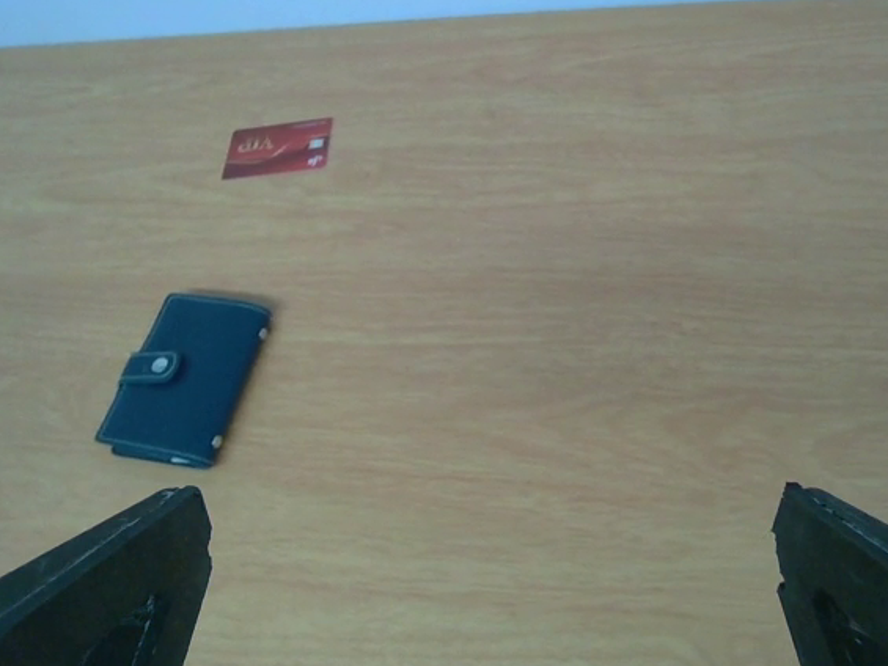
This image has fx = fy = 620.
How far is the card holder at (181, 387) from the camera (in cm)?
37.7
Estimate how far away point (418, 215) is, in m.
0.434
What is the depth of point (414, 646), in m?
0.303
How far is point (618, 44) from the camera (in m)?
0.489
